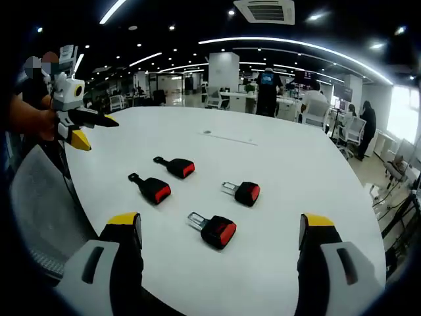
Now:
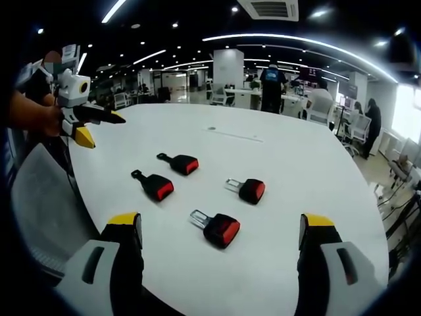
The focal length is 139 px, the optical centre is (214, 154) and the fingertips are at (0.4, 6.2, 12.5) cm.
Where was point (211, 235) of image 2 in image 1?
[209, 236]
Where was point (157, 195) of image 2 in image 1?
[155, 198]
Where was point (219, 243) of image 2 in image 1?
[216, 244]
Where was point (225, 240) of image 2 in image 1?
[223, 241]
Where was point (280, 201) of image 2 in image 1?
[275, 203]
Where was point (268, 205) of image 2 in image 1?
[264, 207]
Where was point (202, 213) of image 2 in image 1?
[200, 215]
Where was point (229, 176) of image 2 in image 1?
[225, 179]
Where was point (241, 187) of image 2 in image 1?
[237, 190]
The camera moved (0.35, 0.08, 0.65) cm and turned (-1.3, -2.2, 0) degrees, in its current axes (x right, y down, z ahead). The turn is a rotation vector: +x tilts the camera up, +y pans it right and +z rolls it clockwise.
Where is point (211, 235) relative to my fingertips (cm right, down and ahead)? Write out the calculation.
Match in image 1: (209, 236)
Lens distortion: too large to triangulate
Depth ~ 19.8 cm
Right of the camera ~ -0.4 cm
Down from the camera ~ 13.0 cm
Offset = (right, down, depth) - fingertips = (-0.4, 13.0, 19.8) - (0.4, 6.2, 12.5) = (-0.8, 6.8, 7.3) cm
If I closed now, would that point be between the fingertips? no
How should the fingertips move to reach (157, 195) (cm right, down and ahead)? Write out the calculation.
Match in image 1: (155, 198)
Lens distortion: small
With the camera's turn undone = (155, 198) rotated by (1.3, 2.2, 0) degrees = (162, 194)
Disparity in x = 162 - 157 = 5 px, too small to triangulate
Depth ~ 27.3 cm
Right of the camera ~ -12.3 cm
Down from the camera ~ 8.9 cm
Offset = (right, down, depth) - fingertips = (-12.3, 8.9, 27.3) - (0.4, 6.2, 12.5) = (-12.7, 2.7, 14.8) cm
If I closed now, would that point be between the fingertips? no
